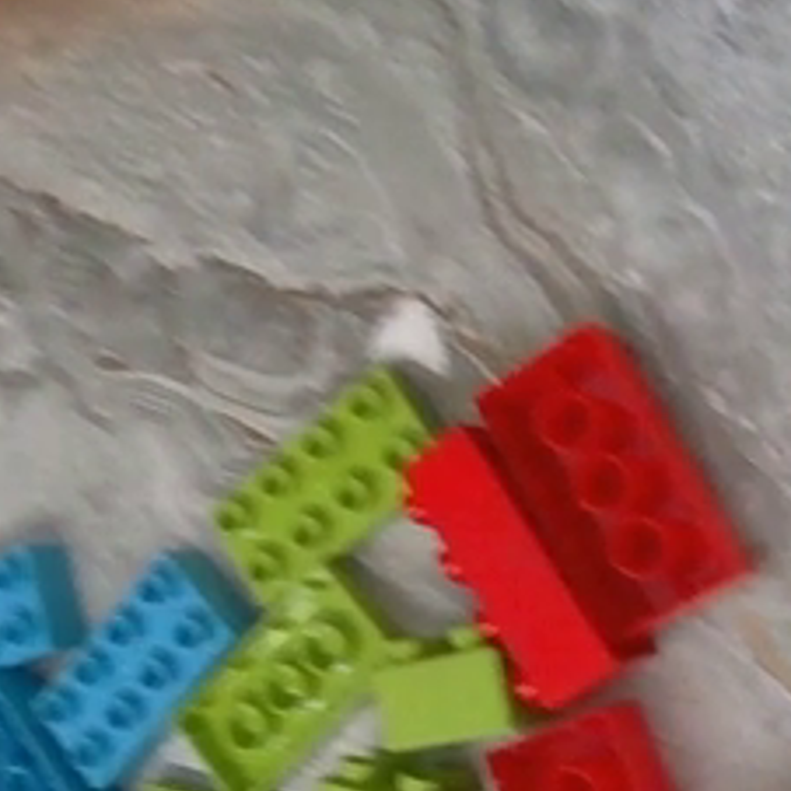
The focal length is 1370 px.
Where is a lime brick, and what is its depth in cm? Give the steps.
Location: (327, 484)
Opposite edges: (239, 568), (418, 406)
Size in the image = sqrt((418 - 239)^2 + (568 - 406)^2) = 241 px
Real size ≈ 6.3 cm
Distance = focal length * real size / size in the image = 1370 * 6.3 / 241 = 35.8 cm
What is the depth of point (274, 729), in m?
0.358
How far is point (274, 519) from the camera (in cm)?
35.7
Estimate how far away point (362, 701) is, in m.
0.347
